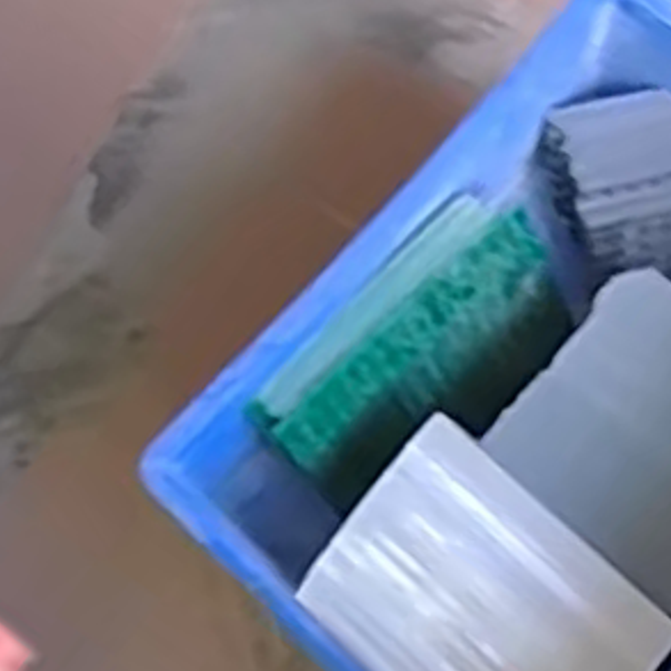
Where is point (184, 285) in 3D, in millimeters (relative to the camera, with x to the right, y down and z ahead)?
(-159, -54, 1388)

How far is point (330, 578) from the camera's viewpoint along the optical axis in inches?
30.68

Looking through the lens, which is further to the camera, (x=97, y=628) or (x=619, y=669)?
(x=97, y=628)

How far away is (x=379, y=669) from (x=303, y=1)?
2.663ft

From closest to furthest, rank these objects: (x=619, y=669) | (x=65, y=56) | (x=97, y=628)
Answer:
(x=619, y=669) → (x=97, y=628) → (x=65, y=56)

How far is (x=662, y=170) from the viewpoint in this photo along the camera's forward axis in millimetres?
915

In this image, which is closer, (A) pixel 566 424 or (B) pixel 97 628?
(A) pixel 566 424

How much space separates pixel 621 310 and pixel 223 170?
641mm

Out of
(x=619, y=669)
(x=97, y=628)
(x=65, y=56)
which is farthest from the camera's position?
(x=65, y=56)

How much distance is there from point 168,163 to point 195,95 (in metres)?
0.077

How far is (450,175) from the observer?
0.850 m

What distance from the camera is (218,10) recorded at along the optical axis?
4.566 feet

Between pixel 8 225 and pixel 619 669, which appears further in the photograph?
pixel 8 225

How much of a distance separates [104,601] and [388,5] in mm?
663

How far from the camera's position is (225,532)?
2.609 ft

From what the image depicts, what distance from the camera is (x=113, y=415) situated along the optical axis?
1.293 metres

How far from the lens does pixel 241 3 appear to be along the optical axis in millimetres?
1388

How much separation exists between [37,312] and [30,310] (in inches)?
0.53

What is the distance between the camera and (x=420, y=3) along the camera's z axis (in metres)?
1.349

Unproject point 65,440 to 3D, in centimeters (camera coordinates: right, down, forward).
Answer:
(-26.4, 10.2, 129.9)

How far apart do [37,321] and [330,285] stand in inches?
23.30

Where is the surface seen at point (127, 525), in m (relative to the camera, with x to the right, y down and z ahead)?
(-0.200, 0.182, 1.279)

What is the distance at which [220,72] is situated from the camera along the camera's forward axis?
1.358m
